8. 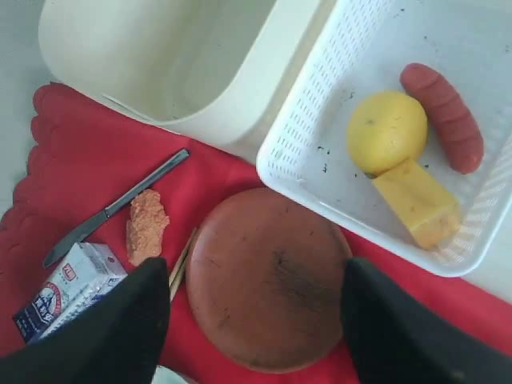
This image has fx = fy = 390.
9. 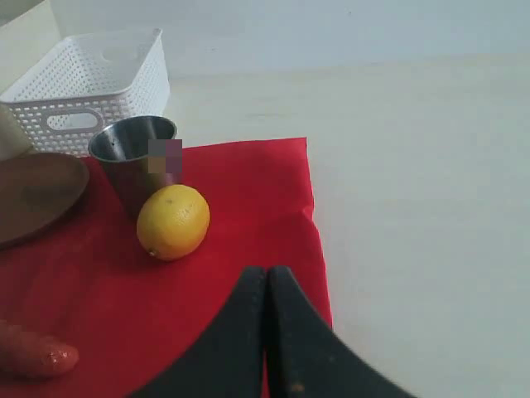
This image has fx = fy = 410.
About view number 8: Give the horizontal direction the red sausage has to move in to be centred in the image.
left
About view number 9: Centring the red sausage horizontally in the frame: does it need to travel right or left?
right
